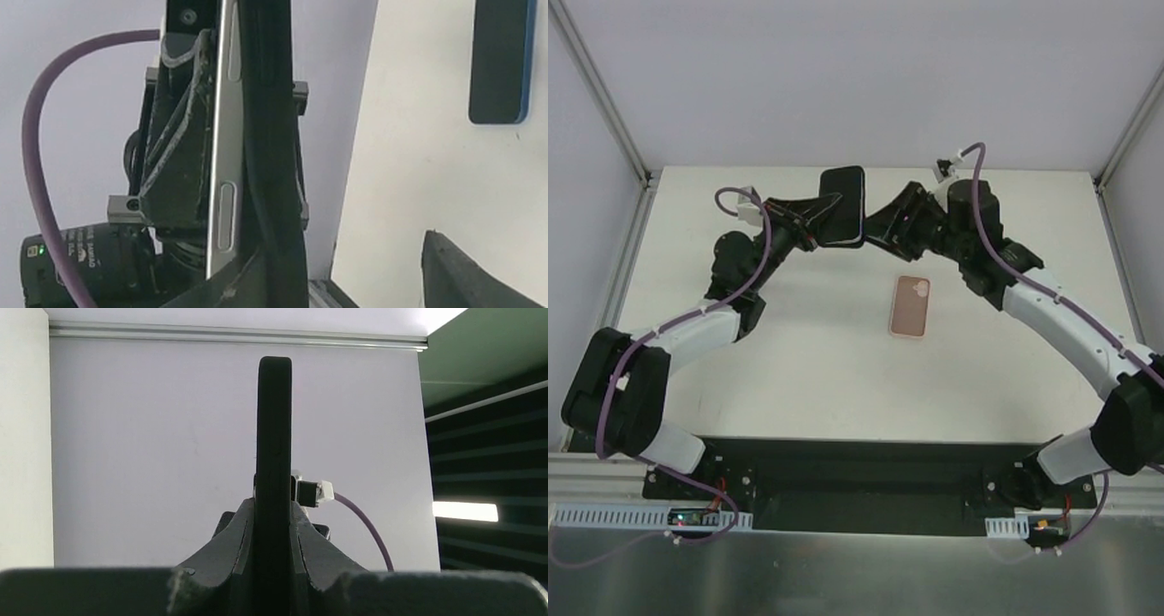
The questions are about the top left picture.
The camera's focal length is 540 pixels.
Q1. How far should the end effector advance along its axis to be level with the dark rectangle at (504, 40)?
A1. 322 mm

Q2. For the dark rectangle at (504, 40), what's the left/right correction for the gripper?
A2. 137 mm right

